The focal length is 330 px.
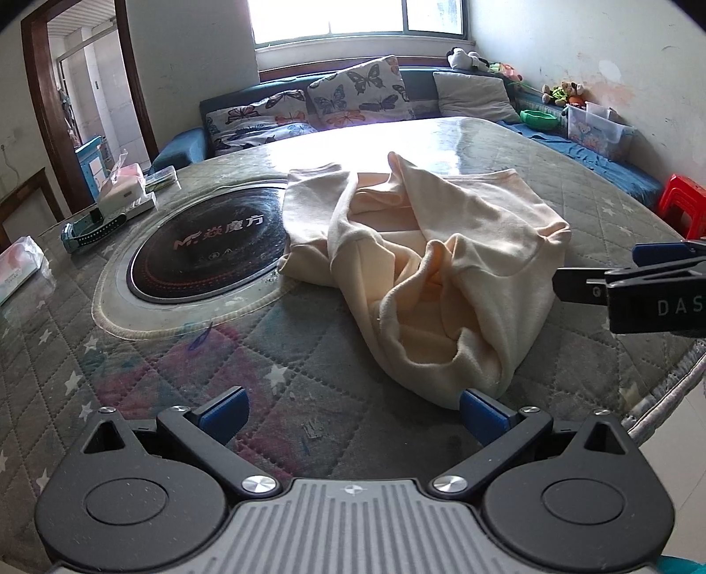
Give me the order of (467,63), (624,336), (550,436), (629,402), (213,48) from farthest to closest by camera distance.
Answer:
(467,63) → (213,48) → (624,336) → (629,402) → (550,436)

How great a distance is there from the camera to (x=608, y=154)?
52.04 inches

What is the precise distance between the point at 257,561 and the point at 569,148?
2080mm

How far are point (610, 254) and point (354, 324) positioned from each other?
274 mm

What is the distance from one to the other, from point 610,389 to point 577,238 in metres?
0.18

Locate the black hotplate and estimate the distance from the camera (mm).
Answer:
(208, 247), 322 mm

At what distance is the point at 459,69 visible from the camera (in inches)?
73.84

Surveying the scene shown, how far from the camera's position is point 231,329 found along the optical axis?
22.9cm

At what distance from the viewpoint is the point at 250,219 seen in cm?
35.6

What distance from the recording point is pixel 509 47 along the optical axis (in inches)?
73.84

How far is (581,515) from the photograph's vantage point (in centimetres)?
4.1

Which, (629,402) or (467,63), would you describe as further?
(467,63)

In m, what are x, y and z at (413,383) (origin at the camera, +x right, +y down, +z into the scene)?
(0.030, 0.039, 0.165)

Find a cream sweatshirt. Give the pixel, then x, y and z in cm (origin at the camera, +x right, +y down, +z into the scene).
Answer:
(441, 247), at (5.4, -3.7, 19.7)

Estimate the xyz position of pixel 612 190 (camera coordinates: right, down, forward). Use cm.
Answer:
(40.4, -18.4, 37.0)

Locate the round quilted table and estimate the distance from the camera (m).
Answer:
(221, 353), 0.212 m

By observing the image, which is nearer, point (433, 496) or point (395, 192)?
point (433, 496)

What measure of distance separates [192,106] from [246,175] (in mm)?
1806

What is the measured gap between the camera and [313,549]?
4.2cm

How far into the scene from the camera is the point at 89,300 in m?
0.28

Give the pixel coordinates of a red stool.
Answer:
[684, 203]
